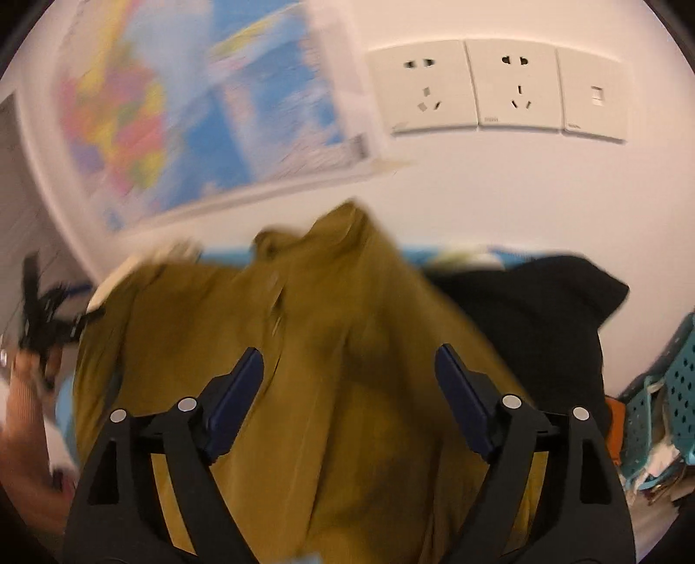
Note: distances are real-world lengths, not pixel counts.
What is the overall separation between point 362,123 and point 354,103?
0.84 inches

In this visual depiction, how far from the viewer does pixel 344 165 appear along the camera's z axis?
26.0cm

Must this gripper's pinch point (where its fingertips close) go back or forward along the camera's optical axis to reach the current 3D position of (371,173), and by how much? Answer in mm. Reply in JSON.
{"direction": "forward", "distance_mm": 130}

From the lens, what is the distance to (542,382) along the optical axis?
0.184 meters

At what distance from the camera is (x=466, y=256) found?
0.982 feet

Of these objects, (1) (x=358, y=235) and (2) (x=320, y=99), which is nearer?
(2) (x=320, y=99)

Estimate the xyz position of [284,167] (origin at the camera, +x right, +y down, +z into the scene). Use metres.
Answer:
(-0.074, -0.132, 0.283)

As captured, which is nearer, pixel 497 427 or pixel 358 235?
pixel 497 427

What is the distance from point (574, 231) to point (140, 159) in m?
0.646

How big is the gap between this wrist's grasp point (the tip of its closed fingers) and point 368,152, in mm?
200

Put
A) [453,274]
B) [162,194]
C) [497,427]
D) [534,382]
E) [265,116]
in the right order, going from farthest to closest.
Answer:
[162,194] → [453,274] → [265,116] → [534,382] → [497,427]

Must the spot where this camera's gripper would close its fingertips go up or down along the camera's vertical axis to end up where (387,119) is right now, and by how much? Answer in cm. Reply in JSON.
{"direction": "up", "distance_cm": 18.3}

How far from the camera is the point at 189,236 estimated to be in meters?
0.457

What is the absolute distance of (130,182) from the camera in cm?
38.3

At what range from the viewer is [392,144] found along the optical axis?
0.746ft

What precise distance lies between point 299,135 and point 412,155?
118 millimetres

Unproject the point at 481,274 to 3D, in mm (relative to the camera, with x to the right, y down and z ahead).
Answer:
(152, -8, 280)

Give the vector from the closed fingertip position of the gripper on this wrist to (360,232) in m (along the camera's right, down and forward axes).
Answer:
(0.012, -0.092, 0.167)

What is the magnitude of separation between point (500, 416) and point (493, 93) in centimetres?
22.8

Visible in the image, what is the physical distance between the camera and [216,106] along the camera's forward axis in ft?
0.762

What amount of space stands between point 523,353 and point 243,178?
14.92 inches

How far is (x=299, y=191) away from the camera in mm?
303

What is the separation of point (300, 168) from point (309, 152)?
0.025m

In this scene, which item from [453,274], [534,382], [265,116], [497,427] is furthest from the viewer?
[453,274]

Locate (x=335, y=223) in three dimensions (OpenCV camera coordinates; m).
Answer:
(-0.016, -0.068, 0.306)

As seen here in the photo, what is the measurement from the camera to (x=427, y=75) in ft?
0.538

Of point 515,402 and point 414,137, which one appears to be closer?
point 515,402
